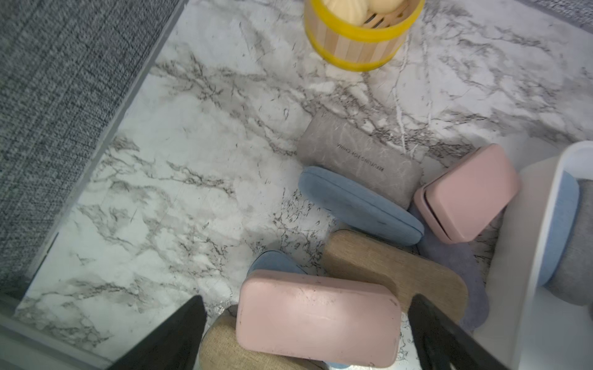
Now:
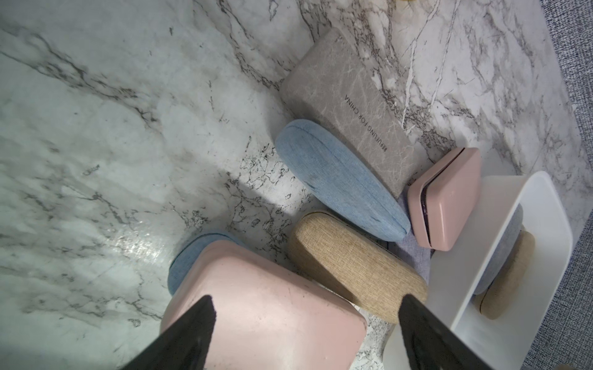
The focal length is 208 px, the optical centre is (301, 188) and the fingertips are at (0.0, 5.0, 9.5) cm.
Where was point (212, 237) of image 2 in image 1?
[264, 255]
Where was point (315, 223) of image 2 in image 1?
[337, 237]
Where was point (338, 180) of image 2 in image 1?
[339, 198]
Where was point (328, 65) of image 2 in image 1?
[320, 130]
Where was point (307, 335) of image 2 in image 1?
[331, 317]
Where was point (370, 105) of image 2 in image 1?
[359, 143]
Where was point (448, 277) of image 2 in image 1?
[507, 274]
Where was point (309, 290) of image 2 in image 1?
[319, 284]
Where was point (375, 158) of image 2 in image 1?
[375, 178]
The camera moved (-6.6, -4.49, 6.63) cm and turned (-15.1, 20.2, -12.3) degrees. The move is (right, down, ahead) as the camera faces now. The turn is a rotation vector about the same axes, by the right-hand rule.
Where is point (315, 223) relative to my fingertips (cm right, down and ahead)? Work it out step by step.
Same point in image 1: (337, 237)
Lens distortion: small
Without the rotation = (337, 237) rotated by (15.1, -20.2, 12.3) degrees = (258, 180)
Parallax in x = 258 - 315 = -57 px
Pixels from centre = 258 - 301 = -43 px
Depth = (focal length * move right - pixels from centre * move ahead) / parallax = (208 * (-6.6) - (-43) * 6.63) / (-57) = (-1372.8 - (-285.09)) / (-57) = -1087.71 / (-57) = 19.1 cm
Right of the camera ≈ 1.2 cm
Down from the camera ≈ 3.0 cm
From the fingertips = (right, down, depth) - fingertips = (1.2, 3.0, 19.1) - (0.0, 5.0, 9.5) = (1.2, -2.0, 9.6) cm
Between the fingers? no
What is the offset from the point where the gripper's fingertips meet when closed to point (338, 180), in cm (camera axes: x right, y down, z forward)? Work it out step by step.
Same point in image 1: (339, 198)
Lens distortion: small
Without the rotation = (339, 198) rotated by (15.1, -20.2, 12.3) degrees = (268, 142)
Parallax in x = 268 - 338 = -70 px
Pixels from centre = 268 - 301 = -33 px
Depth = (focal length * move right - pixels from centre * move ahead) / parallax = (208 * (-6.6) - (-33) * 6.63) / (-70) = (-1372.8 - (-218.79)) / (-70) = -1154.01 / (-70) = 16.5 cm
Right of the camera = (x - centre x) * depth / focal length = (338 - 301) * 16.5 / 208 = 2.9 cm
Down from the camera = (y - centre y) * depth / focal length = (180 - 188) * 16.5 / 208 = -0.6 cm
From the fingertips = (right, down, depth) - fingertips = (2.9, -0.6, 16.5) - (0.0, 5.0, 9.5) = (2.9, -5.6, 7.0) cm
Between the fingers? no
